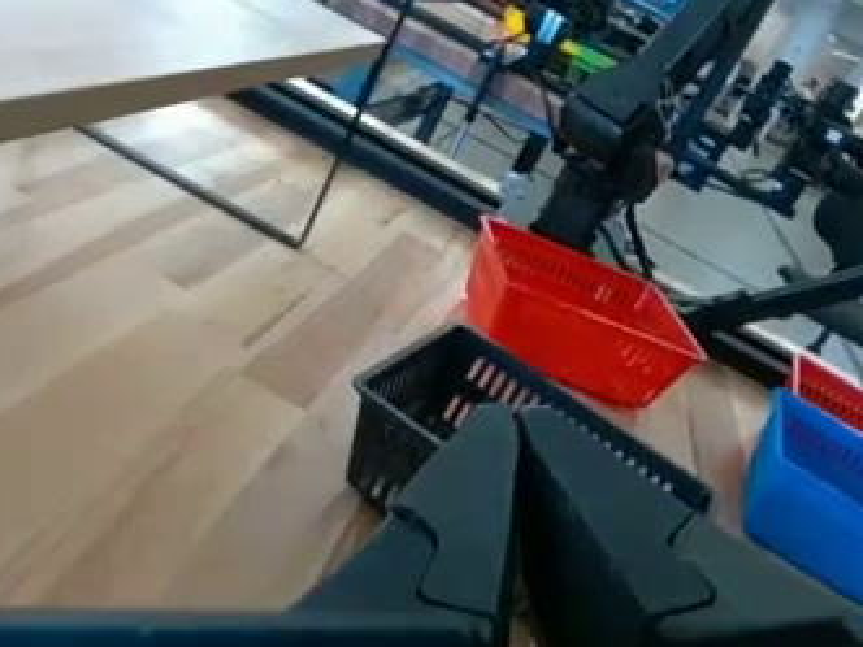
As viewed by the camera, the gripper fingers sit, relative to the black basket at 450,372, on the right.
For the black basket at 450,372 to end up where the blue basket at 853,513 is, the camera-frame move is 0.225 m right, 0.081 m down and 0.030 m forward.
Horizontal move in the image needed to bring the blue basket at 853,513 to the red basket at 583,318: left.
Along the image's vertical axis, the blue basket at 853,513 is displaced from the red basket at 583,318 in this direction: down.
